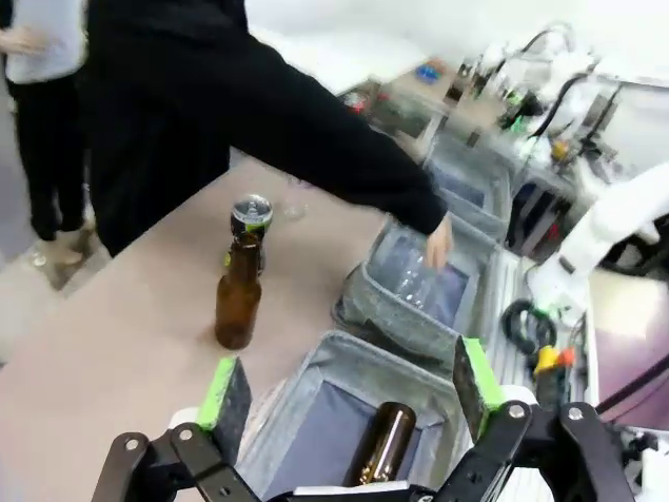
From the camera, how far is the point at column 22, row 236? 1.369 metres
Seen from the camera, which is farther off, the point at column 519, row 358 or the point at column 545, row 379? the point at column 519, row 358
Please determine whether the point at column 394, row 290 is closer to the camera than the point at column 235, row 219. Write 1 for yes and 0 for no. 0
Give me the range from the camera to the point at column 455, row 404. 0.468 metres
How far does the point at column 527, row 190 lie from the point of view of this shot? 2.224 metres
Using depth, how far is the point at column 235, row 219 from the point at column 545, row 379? 0.682 metres
